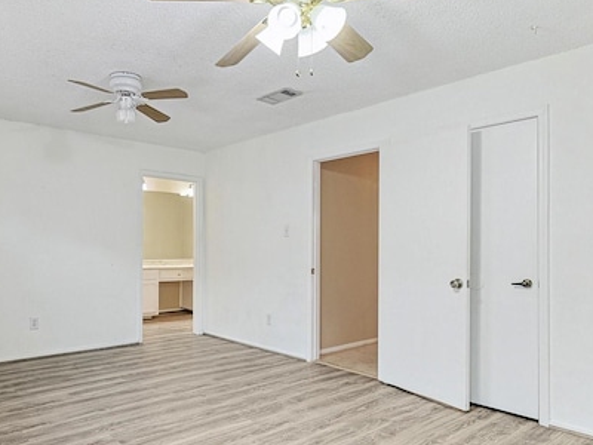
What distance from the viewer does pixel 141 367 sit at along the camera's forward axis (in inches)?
163

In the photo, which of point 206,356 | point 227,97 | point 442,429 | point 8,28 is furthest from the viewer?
point 206,356

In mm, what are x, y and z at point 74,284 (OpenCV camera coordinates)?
(-2500, 690, 4624)

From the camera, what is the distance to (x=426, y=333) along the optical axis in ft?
12.2

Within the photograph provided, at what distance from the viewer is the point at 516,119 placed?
3.41m

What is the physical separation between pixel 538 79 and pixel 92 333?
475 centimetres

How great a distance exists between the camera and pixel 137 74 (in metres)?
3.15

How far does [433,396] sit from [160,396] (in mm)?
2149

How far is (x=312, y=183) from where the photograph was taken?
469cm

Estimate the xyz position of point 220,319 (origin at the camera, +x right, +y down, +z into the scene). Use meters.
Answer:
(-1.02, 1.28, 5.64)

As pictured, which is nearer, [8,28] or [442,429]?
[8,28]

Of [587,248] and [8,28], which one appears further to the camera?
[587,248]

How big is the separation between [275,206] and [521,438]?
3071mm

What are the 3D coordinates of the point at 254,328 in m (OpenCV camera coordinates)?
(-0.53, 1.27, 5.20)

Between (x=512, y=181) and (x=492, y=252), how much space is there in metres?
0.53

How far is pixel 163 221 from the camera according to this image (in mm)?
8148

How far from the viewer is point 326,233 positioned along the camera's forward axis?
492 cm

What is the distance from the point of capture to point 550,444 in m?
2.88

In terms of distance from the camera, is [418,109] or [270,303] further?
[270,303]

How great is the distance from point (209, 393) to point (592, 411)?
257 centimetres

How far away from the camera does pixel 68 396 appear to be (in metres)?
3.22

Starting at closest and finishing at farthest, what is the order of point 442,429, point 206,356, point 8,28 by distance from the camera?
point 8,28 → point 442,429 → point 206,356

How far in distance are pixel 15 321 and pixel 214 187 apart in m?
2.87
